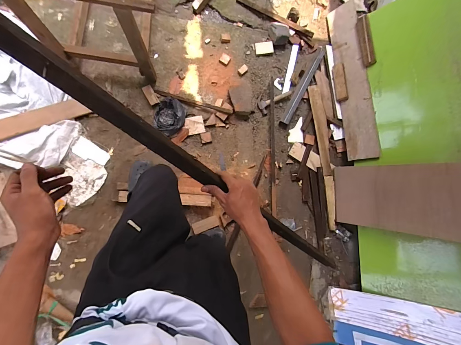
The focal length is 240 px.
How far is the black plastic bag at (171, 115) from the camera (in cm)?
134.2
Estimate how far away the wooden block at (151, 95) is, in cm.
136.8
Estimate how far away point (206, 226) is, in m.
1.336
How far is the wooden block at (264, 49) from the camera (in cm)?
149.4
